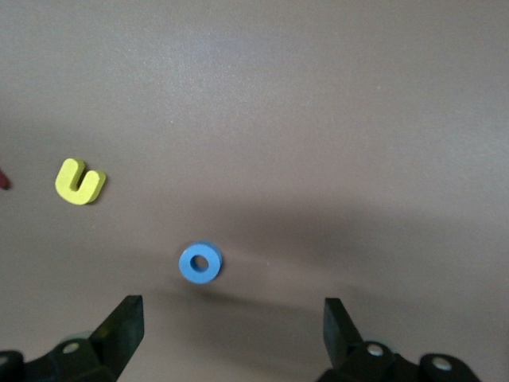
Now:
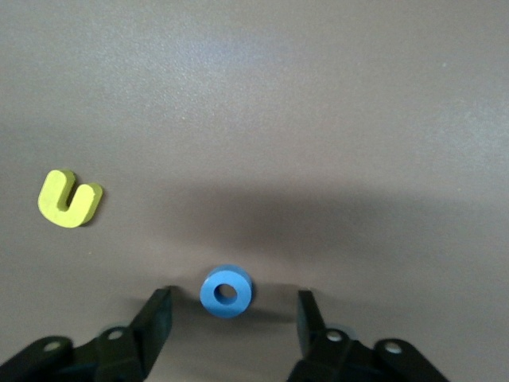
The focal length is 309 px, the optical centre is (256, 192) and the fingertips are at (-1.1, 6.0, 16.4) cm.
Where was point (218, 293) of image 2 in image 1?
[193, 262]
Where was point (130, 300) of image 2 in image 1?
[124, 266]
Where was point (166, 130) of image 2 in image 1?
[158, 130]
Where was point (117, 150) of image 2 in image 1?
[118, 145]
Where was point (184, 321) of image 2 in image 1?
[165, 285]
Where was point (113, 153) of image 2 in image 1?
[115, 147]
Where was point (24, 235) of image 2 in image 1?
[42, 210]
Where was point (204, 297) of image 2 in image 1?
[182, 264]
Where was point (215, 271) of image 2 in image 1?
[193, 244]
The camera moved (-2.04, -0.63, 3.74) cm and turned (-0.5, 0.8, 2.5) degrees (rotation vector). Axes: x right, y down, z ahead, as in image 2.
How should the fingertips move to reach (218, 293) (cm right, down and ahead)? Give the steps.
In image 1: (193, 262)
Lens distortion: small
With the camera's turn undone = (193, 262) rotated by (0.5, -0.8, -2.5) degrees = (192, 262)
Disparity in y = 262 - 293 = -31 px
Pixels from centre = 262 - 192 = 70 px
Depth = (focal length * move down - pixels from centre * move ahead) / disparity = (309 * (-0.63) - 70 * 3.74) / (-31) = (-194.67 - 261.8) / (-31) = -456.47 / (-31) = 14.7 cm
Right of the camera = (x - centre x) * depth / focal length = (218 - 256) * 14.7 / 309 = -1.8 cm
Down from the camera = (y - centre y) * depth / focal length = (293 - 192) * 14.7 / 309 = 4.8 cm
From the fingertips = (right, down, depth) - fingertips = (-1.8, 4.8, 14.7) - (-1.1, 6.0, 16.4) = (-0.7, -1.2, -1.7) cm
Between the fingers? maybe
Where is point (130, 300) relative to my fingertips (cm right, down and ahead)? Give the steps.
In image 1: (124, 266)
Lens distortion: small
With the camera's turn undone = (124, 266) rotated by (0.5, -0.8, -2.5) degrees = (122, 269)
Disparity in y = 269 - 300 = -31 px
Pixels from centre = 269 - 192 = 77 px
Depth = (focal length * move down - pixels from centre * move ahead) / disparity = (309 * (-0.63) - 77 * 3.74) / (-31) = (-194.67 - 287.98) / (-31) = -482.65 / (-31) = 15.6 cm
Right of the camera = (x - centre x) * depth / focal length = (130 - 256) * 15.6 / 309 = -6.4 cm
Down from the camera = (y - centre y) * depth / focal length = (300 - 192) * 15.6 / 309 = 5.5 cm
From the fingertips = (right, down, depth) - fingertips = (-6.4, 5.5, 15.6) - (-1.1, 6.0, 16.4) = (-5.3, -0.5, -0.8) cm
Between the fingers? no
